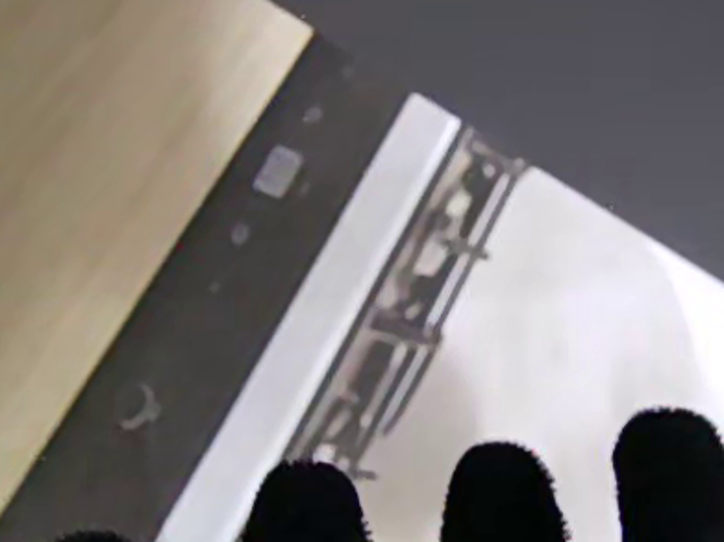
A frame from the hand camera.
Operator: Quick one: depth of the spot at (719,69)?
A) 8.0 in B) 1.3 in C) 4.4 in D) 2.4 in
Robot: A)
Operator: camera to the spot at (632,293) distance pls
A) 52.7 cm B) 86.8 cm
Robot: A)
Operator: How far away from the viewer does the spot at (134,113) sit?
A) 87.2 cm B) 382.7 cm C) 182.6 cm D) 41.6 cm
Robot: D)
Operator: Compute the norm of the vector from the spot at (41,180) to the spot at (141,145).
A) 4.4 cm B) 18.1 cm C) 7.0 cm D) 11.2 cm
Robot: C)
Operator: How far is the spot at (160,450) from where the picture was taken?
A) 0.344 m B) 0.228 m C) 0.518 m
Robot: C)
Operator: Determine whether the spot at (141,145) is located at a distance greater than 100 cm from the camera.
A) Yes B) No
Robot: B)
